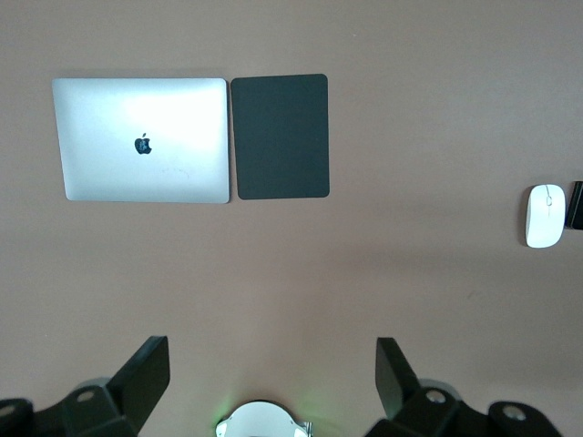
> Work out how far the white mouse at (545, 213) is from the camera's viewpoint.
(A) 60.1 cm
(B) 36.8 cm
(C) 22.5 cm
A
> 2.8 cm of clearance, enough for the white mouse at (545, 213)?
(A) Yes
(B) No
B
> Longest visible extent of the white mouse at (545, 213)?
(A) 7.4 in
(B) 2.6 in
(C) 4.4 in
C
